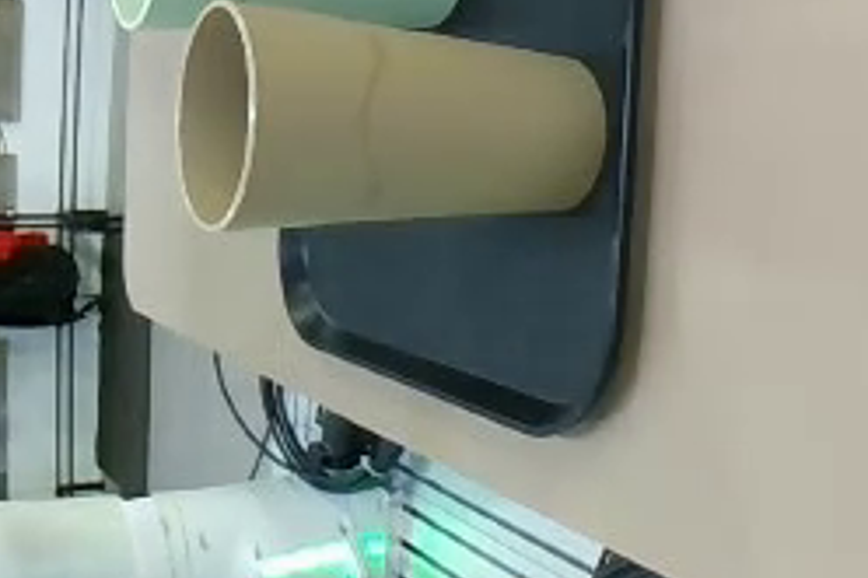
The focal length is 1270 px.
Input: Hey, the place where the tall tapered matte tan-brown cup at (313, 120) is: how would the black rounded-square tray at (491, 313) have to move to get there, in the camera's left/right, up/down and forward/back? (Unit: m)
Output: Left 0.077 metres / up 0.061 metres / back 0.154 metres.
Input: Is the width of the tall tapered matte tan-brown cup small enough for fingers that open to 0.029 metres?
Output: No.
